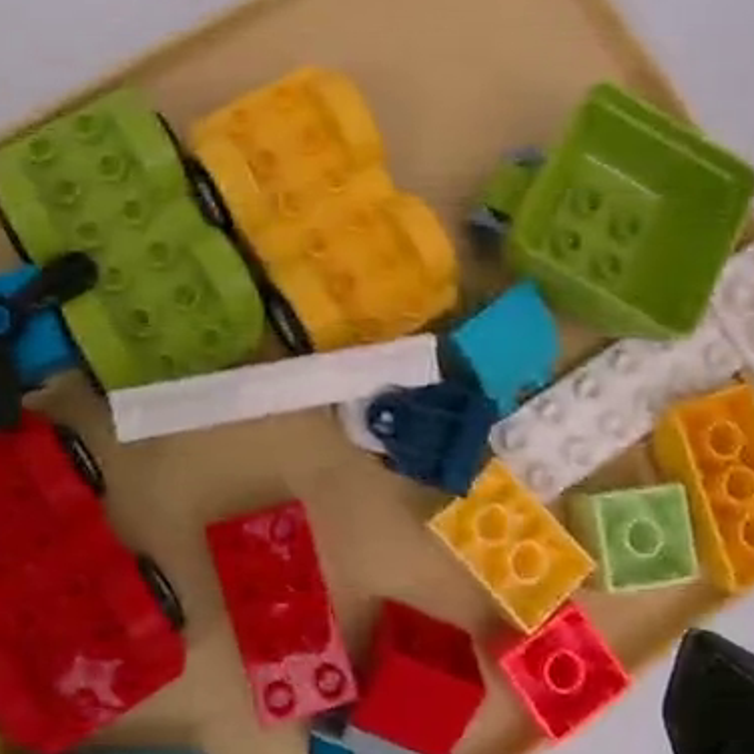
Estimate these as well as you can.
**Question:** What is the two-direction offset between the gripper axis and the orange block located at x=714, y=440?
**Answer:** It's 14.6 centimetres to the right and 5.8 centimetres down in the gripper's frame.

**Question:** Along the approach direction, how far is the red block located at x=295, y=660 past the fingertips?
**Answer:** 10.9 centimetres ahead.

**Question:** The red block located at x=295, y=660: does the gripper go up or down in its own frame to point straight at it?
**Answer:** In the end effector's frame, the vertical direction toward the red block located at x=295, y=660 is down.

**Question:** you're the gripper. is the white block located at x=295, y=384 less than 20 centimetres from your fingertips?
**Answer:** Yes.

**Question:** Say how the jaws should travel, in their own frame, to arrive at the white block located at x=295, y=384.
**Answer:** In gripper coordinates, the offset from the fingertips to the white block located at x=295, y=384 is 0.3 centimetres to the right, 2.5 centimetres down and 13.7 centimetres forward.

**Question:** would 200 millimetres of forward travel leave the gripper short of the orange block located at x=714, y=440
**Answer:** No.

